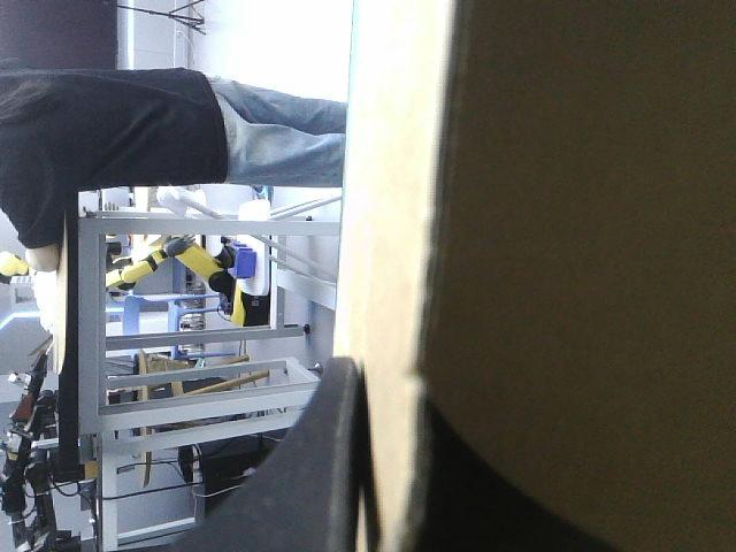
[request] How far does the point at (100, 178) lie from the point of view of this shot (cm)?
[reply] roughly 105.5 cm
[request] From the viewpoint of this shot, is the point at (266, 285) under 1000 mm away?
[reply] no
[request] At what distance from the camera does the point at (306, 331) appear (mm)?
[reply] roughly 2386 mm
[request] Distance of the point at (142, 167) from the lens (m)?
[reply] roughly 1.081 m
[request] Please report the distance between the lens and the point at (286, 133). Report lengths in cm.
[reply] roughly 123.6 cm
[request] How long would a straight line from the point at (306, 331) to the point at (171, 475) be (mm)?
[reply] roughly 738 mm
